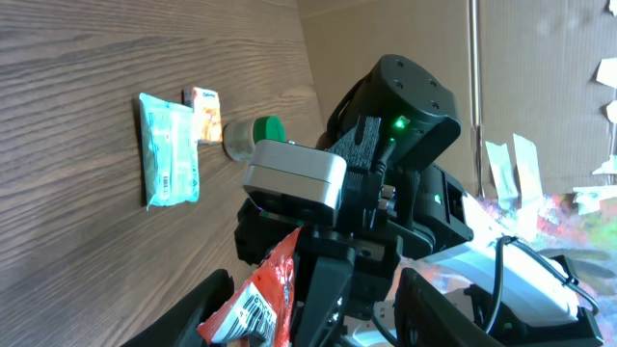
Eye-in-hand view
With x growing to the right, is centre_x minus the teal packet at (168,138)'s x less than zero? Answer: no
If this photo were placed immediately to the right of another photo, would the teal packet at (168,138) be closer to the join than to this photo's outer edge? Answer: yes
